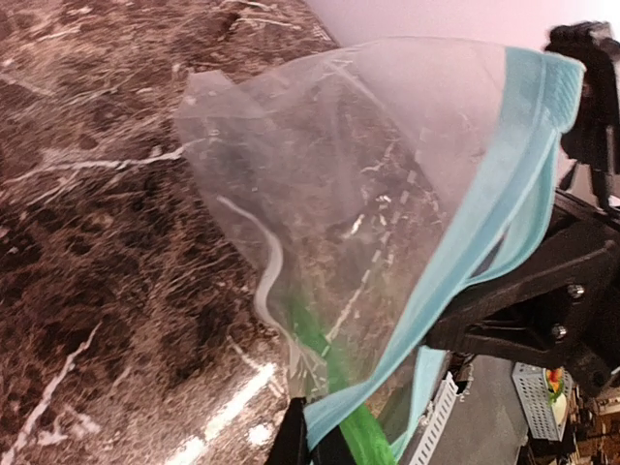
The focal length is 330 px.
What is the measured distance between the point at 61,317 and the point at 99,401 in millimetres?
59

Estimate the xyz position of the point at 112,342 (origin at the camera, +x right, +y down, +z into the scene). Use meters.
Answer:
(-0.125, 0.072, 0.187)

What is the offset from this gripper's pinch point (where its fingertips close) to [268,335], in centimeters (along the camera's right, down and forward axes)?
(-3.0, 3.1, 17.5)

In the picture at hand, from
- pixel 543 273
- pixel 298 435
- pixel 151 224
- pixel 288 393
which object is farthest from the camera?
pixel 288 393

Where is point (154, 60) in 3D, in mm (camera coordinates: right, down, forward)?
(-148, -174, 281)

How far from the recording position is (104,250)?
204 millimetres

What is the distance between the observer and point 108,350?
18.4 cm

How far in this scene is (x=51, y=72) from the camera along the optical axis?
205 millimetres

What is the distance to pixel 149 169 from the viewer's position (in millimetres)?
246

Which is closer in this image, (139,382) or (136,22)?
(139,382)

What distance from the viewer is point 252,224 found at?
29.5 cm

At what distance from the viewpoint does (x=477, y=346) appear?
11.1cm

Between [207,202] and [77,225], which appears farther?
[207,202]

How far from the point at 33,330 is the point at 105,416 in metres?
0.071

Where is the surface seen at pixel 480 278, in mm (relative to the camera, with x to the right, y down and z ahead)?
(62, 16, 104)

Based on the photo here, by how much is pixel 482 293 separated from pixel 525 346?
40mm

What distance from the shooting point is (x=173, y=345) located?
215 millimetres

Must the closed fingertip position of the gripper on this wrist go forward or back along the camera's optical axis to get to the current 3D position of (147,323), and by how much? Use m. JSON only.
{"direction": "forward", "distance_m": 0.116}

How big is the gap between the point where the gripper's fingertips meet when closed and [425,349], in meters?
0.049

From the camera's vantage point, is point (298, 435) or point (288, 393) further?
point (288, 393)

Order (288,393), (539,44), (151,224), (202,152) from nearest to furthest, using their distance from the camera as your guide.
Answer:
(151,224) → (288,393) → (202,152) → (539,44)

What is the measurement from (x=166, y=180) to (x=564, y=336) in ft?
0.917

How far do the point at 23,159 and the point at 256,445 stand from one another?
0.279 metres

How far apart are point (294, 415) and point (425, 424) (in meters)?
0.371

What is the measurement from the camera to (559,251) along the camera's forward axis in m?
0.098

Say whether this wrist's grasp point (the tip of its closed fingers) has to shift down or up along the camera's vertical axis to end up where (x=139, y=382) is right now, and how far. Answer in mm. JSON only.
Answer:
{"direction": "down", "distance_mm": 45}

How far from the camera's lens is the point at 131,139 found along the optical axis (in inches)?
9.53
